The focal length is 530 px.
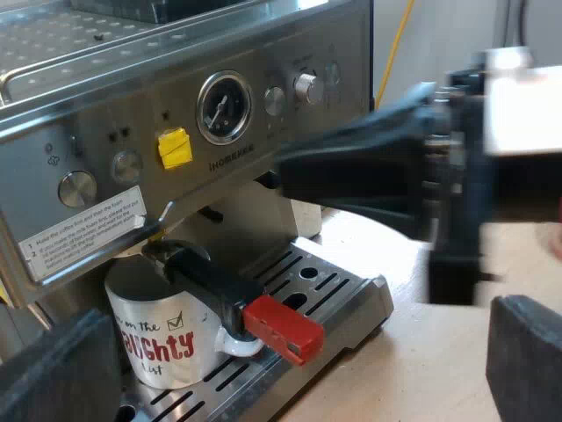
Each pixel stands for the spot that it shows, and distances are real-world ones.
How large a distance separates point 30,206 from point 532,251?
565mm

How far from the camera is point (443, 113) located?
226 millimetres

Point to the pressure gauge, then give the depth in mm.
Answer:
[224,107], 332 mm

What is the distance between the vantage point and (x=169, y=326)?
1.314 ft

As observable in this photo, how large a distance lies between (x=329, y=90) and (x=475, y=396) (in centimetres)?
29.5

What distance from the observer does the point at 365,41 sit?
0.42 m

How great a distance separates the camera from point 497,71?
20.3 centimetres

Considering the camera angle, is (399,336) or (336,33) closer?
(336,33)

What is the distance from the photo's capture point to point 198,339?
1.388 feet

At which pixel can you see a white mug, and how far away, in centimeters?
[162, 343], 40.8 centimeters

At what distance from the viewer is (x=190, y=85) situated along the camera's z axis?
1.006 feet

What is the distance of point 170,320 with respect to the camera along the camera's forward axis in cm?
39.8

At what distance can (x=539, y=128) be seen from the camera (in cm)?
19.0

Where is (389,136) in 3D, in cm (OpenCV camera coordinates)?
(4.2, -3.6, 22.2)

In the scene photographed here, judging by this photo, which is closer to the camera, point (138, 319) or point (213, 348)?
point (138, 319)

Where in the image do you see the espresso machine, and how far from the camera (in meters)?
[105,114], 0.271 meters

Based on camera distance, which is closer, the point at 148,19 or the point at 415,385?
the point at 148,19

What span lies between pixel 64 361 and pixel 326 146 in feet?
0.53

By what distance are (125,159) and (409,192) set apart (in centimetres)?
15.5

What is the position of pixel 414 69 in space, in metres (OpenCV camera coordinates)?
(0.377, -0.465, 1.603)
